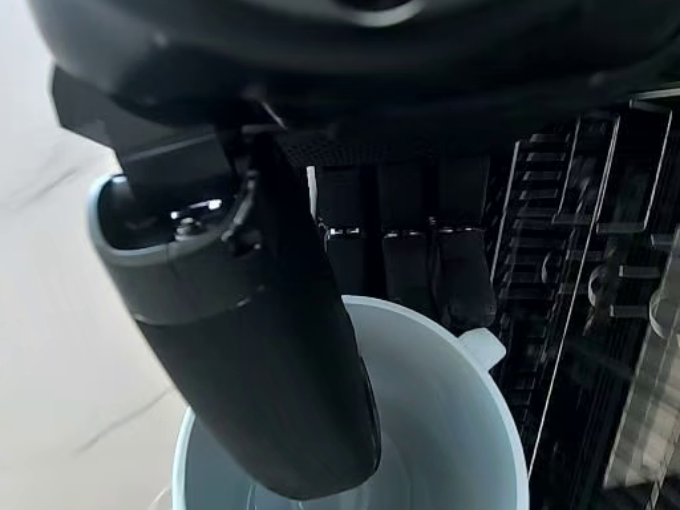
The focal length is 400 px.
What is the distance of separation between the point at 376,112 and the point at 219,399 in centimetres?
6.4

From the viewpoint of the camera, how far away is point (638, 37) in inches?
2.14

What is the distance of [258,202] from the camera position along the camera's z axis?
67mm

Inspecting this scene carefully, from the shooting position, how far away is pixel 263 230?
68mm

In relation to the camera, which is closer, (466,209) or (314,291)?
(314,291)

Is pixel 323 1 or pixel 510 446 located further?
pixel 510 446

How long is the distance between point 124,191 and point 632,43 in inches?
3.11

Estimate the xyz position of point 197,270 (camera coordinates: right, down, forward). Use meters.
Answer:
(-0.023, 0.002, 0.065)

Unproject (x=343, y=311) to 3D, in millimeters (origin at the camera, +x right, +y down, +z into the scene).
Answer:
(1, 13, 92)

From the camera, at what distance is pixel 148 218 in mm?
67

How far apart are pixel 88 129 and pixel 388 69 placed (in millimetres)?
46

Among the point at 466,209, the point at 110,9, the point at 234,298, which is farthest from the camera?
the point at 466,209

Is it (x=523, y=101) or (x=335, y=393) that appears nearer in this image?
(x=523, y=101)

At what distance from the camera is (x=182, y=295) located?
67mm

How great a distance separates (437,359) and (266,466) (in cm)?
5.9

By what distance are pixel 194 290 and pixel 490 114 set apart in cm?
5.8

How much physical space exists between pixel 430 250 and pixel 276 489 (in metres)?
0.093

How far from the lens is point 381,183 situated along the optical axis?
136mm

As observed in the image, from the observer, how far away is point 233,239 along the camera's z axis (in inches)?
2.57

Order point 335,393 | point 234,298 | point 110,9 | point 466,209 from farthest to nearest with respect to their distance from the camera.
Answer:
point 466,209 > point 335,393 > point 234,298 > point 110,9

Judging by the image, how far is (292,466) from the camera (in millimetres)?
93

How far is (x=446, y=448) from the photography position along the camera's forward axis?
0.136 metres

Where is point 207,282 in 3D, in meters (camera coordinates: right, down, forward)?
(-0.022, 0.005, 0.067)
